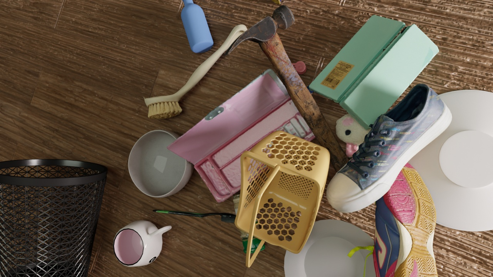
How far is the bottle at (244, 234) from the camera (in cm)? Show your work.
Opposite edges: (239, 193), (252, 253)
Real size parallel to the image plane ≈ 11.6 cm
Apparent size = √((252 − 239)² + (253 − 193)²) = 61 px
Focal length ≈ 350 px
Distance = focal length × real size ÷ apparent size = 350 × 11.6 ÷ 61 = 66.6 cm
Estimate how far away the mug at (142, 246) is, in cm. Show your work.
Opposite edges: (116, 257), (171, 226)
Real size parallel to the image plane ≈ 12.7 cm
Apparent size = √((171 − 116)² + (257 − 226)²) = 63 px
Distance = focal length × real size ÷ apparent size = 350 × 12.7 ÷ 63 = 70.6 cm
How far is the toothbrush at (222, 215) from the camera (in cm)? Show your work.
Opposite edges: (153, 209), (234, 221)
Real size parallel to the image plane ≈ 16.6 cm
Apparent size = √((234 − 153)² + (221 − 209)²) = 82 px
Distance = focal length × real size ÷ apparent size = 350 × 16.6 ÷ 82 = 70.9 cm
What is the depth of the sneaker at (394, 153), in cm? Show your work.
Opposite edges: (438, 95), (333, 207)
Real size parallel to the image plane ≈ 23.5 cm
Apparent size = √((438 − 333)² + (207 − 95)²) = 154 px
Distance = focal length × real size ÷ apparent size = 350 × 23.5 ÷ 154 = 53.4 cm
